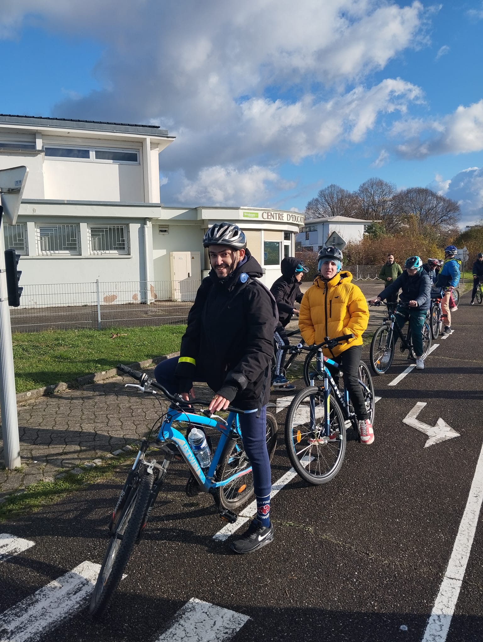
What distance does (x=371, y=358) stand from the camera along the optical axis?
27.1ft

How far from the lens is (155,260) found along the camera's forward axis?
824 inches

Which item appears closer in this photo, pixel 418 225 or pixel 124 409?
pixel 124 409

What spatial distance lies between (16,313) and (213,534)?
410 inches

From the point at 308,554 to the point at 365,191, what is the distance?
82014mm

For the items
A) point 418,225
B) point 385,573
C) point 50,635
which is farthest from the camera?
point 418,225

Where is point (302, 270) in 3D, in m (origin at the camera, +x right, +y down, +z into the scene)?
(0.96, -0.79, 7.50)

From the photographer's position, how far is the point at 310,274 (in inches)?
1563

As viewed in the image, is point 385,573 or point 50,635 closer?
point 50,635

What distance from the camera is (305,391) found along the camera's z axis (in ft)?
13.9

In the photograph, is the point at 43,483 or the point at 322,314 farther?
the point at 322,314

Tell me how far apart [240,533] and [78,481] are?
66.4 inches

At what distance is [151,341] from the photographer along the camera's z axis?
10477 millimetres

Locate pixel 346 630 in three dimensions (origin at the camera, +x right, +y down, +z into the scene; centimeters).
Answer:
(56, 165, 255)

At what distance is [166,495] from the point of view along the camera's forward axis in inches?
161

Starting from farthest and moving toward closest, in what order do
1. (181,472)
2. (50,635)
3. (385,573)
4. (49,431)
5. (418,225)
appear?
1. (418,225)
2. (49,431)
3. (181,472)
4. (385,573)
5. (50,635)

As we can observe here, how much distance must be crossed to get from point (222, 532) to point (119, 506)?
3.41 feet

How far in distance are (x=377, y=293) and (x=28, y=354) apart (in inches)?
818

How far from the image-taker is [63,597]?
281cm

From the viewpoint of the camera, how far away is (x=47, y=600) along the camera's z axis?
278 cm

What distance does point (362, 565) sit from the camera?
3.12 meters

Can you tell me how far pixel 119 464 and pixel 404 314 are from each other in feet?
19.6

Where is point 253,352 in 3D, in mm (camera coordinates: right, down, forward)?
(78, 205, 3072)
